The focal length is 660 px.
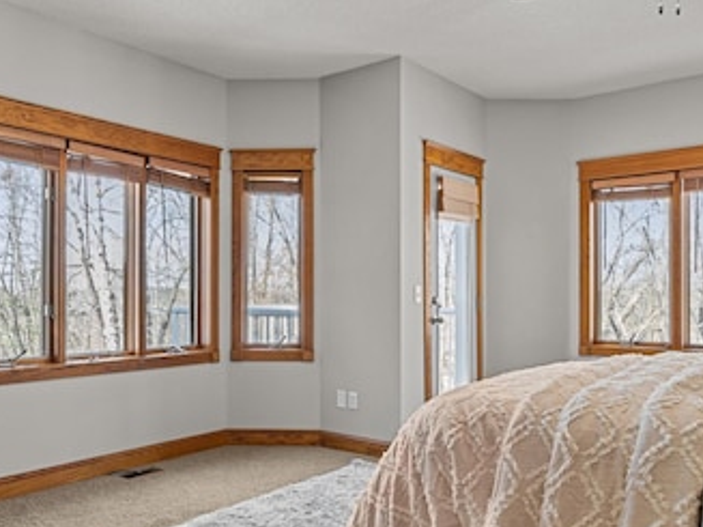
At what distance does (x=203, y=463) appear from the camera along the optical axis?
418cm

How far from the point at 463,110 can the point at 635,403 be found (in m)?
4.11

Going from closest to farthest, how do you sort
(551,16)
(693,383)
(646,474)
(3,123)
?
(646,474) → (693,383) → (3,123) → (551,16)

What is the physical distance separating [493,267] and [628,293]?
1.02 meters

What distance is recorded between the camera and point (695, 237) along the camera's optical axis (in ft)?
18.2

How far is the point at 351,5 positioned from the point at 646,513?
3117mm

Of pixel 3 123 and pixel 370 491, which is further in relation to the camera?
pixel 3 123

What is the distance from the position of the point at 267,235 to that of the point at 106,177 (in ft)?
4.37

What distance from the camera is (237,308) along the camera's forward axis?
4.83 metres

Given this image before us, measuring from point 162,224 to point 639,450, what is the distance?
11.7ft

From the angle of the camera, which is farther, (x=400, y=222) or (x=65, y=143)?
(x=400, y=222)

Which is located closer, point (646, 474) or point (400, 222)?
point (646, 474)

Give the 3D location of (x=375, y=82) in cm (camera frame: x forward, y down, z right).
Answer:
(485, -125, 12)

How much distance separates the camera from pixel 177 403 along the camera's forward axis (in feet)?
14.5

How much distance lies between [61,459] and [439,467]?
267 centimetres

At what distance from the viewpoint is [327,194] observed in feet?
16.3

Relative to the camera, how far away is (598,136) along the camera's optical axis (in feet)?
19.1

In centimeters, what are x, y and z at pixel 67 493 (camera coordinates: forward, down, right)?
(338, 128, -158)

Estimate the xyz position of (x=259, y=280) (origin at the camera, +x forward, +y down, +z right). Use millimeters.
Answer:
(4924, 135, -713)

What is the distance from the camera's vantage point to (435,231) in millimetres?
5176

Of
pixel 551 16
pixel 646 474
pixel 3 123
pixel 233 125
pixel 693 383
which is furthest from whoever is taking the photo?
pixel 233 125

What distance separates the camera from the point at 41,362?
3.59 metres

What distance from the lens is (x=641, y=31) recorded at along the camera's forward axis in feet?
14.9
